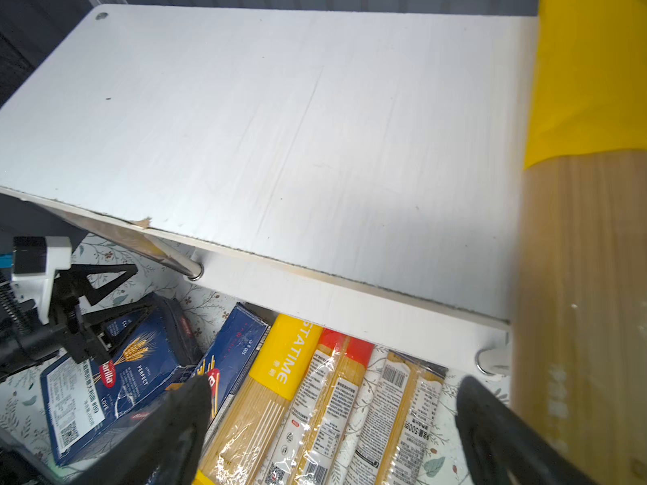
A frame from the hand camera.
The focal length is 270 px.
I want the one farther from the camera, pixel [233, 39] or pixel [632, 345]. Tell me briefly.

Depth comparison of pixel [233, 39] and pixel [632, 345]: the farther is pixel [233, 39].

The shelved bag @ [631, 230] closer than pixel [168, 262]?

Yep

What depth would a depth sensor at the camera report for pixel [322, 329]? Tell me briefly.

The camera is separated from pixel [322, 329] by 0.450 m.

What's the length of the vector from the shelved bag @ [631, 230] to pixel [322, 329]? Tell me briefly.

The shelved bag @ [631, 230] and pixel [322, 329] sit about 0.399 m from each other.

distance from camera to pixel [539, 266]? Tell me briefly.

The range from the camera to pixel [539, 266] is 0.102 m.

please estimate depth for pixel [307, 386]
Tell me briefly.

From the viewpoint of this photo, pixel [307, 386] is 0.413 m away.

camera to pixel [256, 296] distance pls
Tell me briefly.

The depth of pixel [256, 296] is 0.437 m.

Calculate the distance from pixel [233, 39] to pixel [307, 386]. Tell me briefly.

Going straight from pixel [233, 39] to pixel [307, 386] covers 0.409 m.

